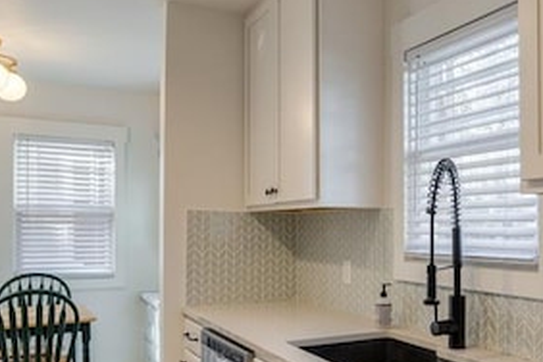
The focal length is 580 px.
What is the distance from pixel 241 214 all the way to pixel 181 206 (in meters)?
0.31

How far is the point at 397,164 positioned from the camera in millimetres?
2375

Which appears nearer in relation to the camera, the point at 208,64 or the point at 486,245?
the point at 486,245

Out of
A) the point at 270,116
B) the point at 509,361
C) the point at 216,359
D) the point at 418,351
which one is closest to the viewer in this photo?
the point at 509,361

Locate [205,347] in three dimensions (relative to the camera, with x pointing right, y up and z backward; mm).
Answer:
(-270, -729, -2623)

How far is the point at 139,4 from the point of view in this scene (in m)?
3.27

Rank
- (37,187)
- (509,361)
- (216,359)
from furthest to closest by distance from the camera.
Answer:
1. (37,187)
2. (216,359)
3. (509,361)

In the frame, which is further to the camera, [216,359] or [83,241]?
[83,241]

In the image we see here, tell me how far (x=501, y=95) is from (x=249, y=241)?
177cm

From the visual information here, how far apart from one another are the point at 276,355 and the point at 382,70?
1291 mm

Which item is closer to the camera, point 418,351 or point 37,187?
point 418,351

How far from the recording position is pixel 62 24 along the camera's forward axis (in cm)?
363

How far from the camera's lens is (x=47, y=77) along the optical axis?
4.93m

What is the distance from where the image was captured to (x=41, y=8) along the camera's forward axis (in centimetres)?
340

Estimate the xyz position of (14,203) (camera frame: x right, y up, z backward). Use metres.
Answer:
(-1.87, -0.19, -4.91)

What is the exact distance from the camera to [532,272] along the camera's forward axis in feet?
5.39

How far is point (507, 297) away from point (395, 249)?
64 cm

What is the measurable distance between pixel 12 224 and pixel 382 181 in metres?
3.40

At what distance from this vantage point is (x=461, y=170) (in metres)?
2.02

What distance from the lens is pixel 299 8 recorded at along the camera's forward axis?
2595 mm

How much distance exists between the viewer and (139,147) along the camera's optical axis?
5273 mm

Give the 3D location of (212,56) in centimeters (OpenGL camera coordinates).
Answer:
(-28, 65, -326)

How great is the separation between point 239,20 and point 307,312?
1.62m
